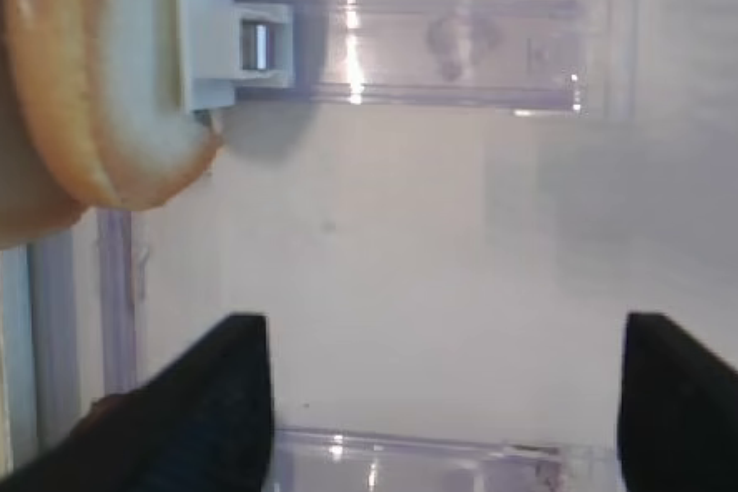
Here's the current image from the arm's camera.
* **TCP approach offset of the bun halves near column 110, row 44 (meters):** 0.08
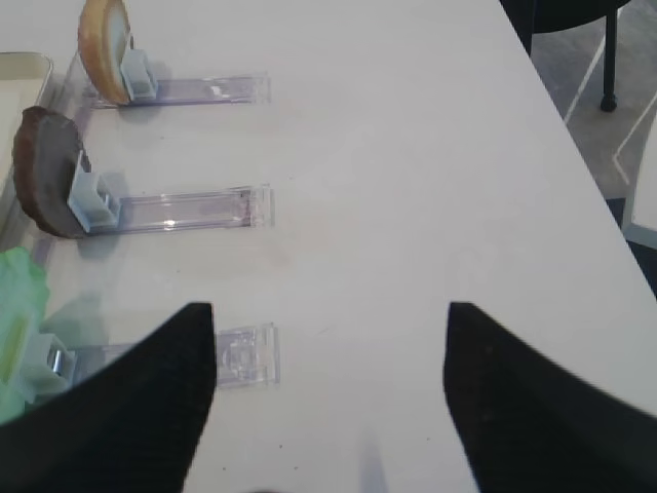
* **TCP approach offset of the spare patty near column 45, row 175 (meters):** 0.21
